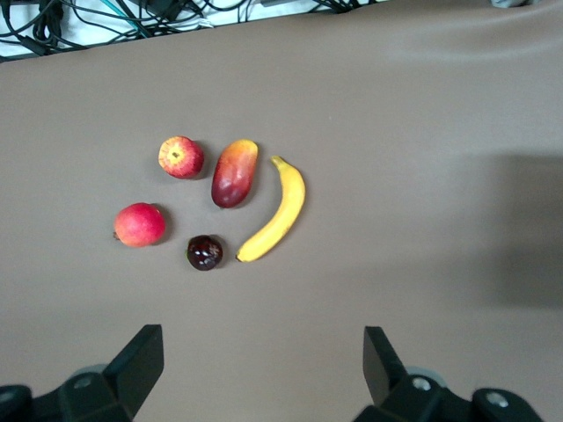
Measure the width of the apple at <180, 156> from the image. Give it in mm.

70 mm

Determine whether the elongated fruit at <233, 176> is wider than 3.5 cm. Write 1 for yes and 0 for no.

1

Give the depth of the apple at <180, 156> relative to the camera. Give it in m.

0.548 m

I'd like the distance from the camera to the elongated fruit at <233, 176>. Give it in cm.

55.0 cm

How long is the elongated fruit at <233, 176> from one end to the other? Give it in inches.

4.6 in

